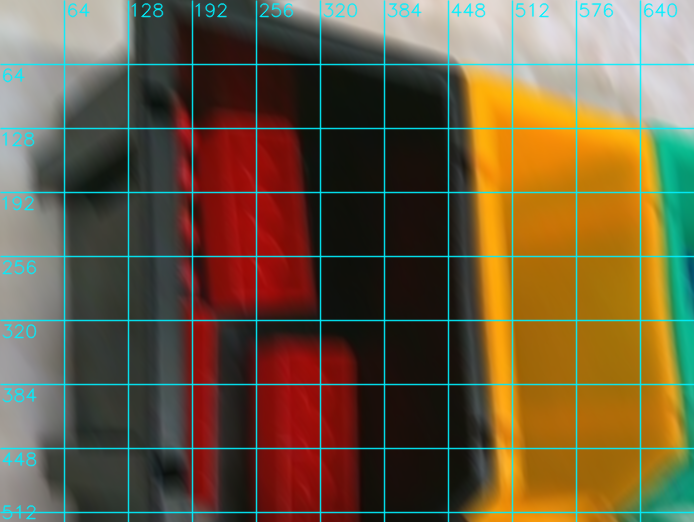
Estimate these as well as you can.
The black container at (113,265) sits 22.3 centimeters from the camera.
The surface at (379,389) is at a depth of 28.7 centimeters.
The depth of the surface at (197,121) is 27.5 centimeters.
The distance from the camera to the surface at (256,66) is 24.4 centimeters.
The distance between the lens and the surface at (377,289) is 29.1 centimeters.
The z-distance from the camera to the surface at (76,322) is 24.8 centimeters.
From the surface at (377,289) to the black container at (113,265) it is 10.2 centimeters.
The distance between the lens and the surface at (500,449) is 25.8 centimeters.
